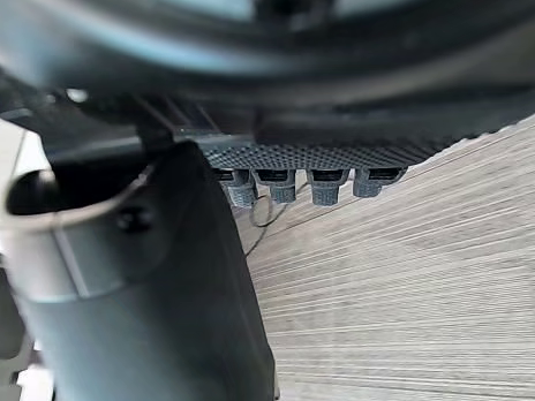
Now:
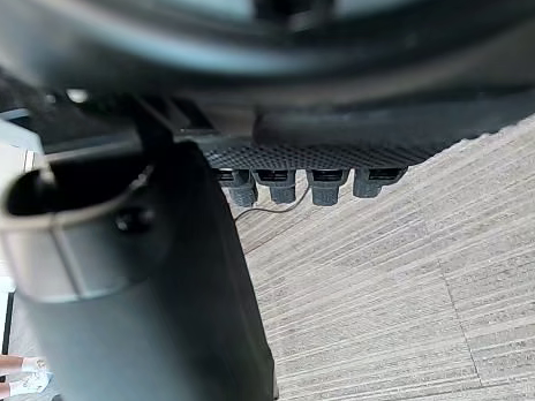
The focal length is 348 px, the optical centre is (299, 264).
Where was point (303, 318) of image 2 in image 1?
[360, 293]
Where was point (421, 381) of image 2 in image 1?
[478, 380]
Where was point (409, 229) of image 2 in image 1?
[500, 218]
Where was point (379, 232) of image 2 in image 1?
[464, 215]
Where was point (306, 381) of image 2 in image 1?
[352, 355]
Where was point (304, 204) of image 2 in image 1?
hidden
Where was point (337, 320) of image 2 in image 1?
[396, 300]
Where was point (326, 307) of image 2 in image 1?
[388, 284]
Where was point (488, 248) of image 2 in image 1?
out of view
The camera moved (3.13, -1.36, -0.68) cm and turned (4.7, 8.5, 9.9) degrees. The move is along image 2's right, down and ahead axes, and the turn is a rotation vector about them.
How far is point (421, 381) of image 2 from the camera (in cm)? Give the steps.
In image 1: (478, 380)
Lens distortion: small
With the camera's turn undone = (478, 380) rotated by (-4.7, -8.5, -9.9) degrees = (439, 376)
Parallax in x = 439 - 421 = 18 px
Pixels from centre = 439 - 299 = 140 px
Depth = (focal length * move right - pixels from centre * move ahead) / parallax = (348 * 3.13 - 140 * (-0.68)) / 18 = (1089.24 - (-95.2)) / 18 = 1184.44 / 18 = 65.8 cm
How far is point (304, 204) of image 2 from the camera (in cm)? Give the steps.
In image 1: hidden, so can't triangulate
Estimated depth ~ 94.9 cm
